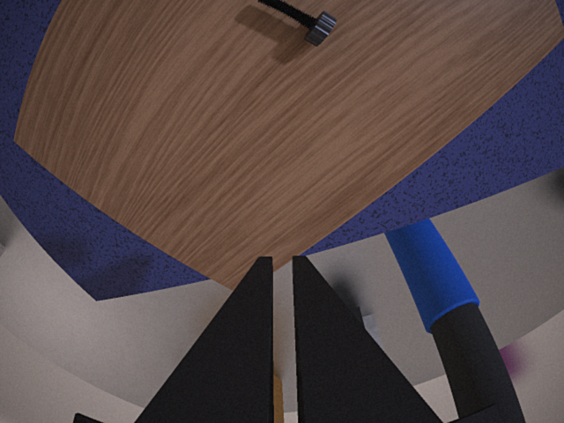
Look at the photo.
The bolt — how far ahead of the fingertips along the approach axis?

~8.4 centimetres

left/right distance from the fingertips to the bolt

right by 1.7 centimetres

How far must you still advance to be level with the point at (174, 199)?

~9.5 centimetres

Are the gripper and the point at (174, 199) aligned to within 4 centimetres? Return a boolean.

false

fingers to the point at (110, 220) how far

~18.4 centimetres

